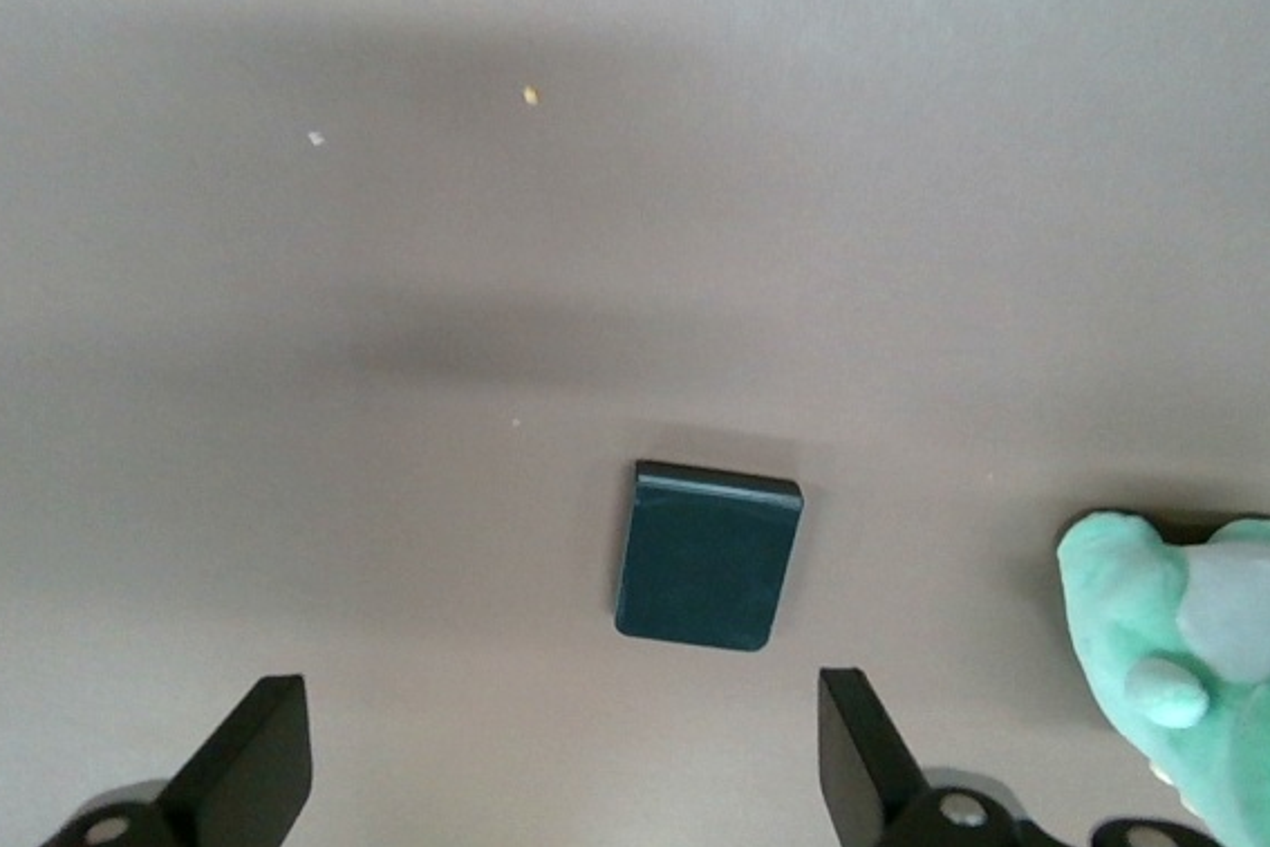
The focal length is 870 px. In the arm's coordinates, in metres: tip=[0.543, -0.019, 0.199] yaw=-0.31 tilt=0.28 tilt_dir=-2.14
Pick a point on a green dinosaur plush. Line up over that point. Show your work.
Green dinosaur plush: at (1201, 641)
Going straight down, the gripper lands at: (624, 331)
Gap right in the picture ≈ 0.205 m
Gap up in the picture ≈ -0.085 m
Picture right, in the arm's axes = (cos(yaw), sin(yaw)) = (cos(-0.31), sin(-0.31)) = (0.952, -0.305)
Picture up, in the arm's axes = (-sin(yaw), cos(yaw)) = (0.305, 0.952)
Move = gap right × picture right + gap up × picture up = 0.205 × (0.952, -0.305) + (-0.085) × (0.305, 0.952) = (0.169, -0.143) m
New position = tip + move = (0.543, -0.019) + (0.169, -0.143) = (0.712, -0.162) m
Distance to move = √(0.169² + (-0.143)²) = 0.221 m
Lined up before moving (within 0.02 m)? 0.221 ≥ 0.02, so no
